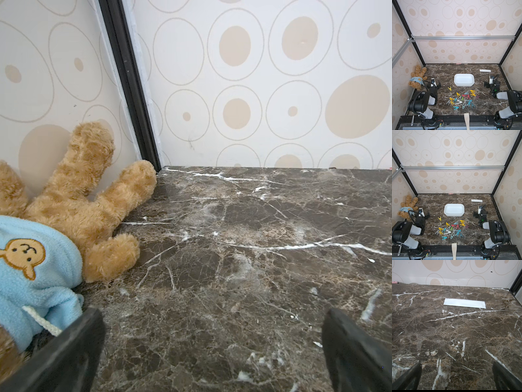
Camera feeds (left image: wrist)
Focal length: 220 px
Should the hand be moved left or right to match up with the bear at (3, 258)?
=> Left.
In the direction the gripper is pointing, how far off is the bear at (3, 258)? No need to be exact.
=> 8 cm.
